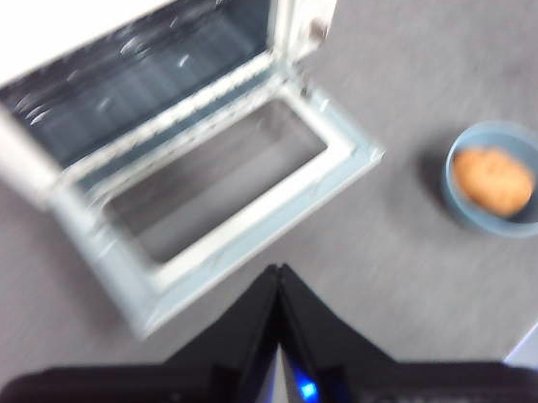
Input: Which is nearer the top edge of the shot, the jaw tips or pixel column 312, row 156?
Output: Pixel column 312, row 156
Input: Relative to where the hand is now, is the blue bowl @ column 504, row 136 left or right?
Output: Right
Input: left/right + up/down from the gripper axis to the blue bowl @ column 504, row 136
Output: Right by 0.241 metres; down by 0.040 metres
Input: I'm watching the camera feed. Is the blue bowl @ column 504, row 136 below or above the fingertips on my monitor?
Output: Above
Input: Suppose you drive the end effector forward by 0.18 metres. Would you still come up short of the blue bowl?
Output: Yes
